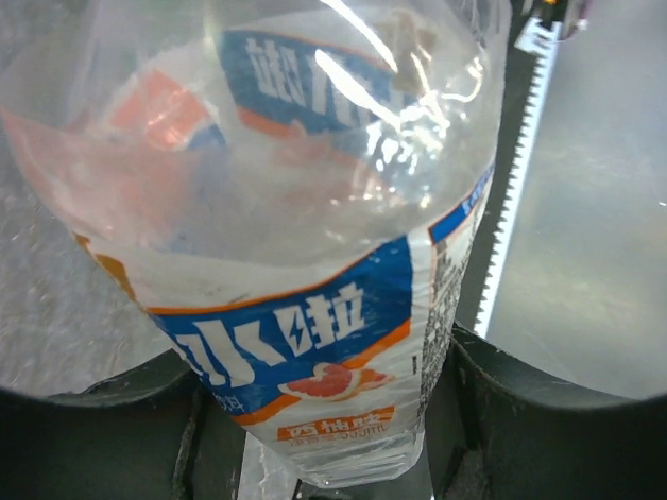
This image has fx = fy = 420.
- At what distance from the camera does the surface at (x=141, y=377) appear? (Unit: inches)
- Close to 3.1 inches.
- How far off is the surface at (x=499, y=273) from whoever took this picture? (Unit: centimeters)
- 38.2 centimeters or so.
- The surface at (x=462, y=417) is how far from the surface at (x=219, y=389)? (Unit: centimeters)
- The distance is about 5.0 centimeters.
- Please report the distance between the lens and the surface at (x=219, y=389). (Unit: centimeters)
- Somewhere near 8.0 centimeters.
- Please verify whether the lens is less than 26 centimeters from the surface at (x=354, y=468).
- yes
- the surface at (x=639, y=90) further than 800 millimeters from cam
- no
